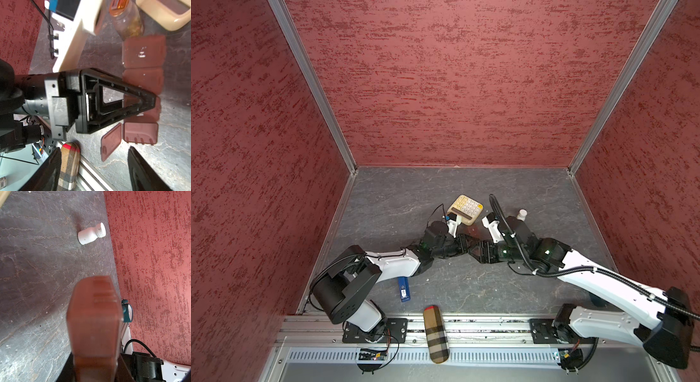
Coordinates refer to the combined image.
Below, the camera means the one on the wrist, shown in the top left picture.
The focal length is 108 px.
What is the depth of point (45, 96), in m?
0.126
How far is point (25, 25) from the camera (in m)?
0.543
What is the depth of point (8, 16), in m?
0.485
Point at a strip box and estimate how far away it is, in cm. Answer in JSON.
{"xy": [142, 54], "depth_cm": 10.8}
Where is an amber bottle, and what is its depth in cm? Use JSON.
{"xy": [127, 21], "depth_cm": 20.2}
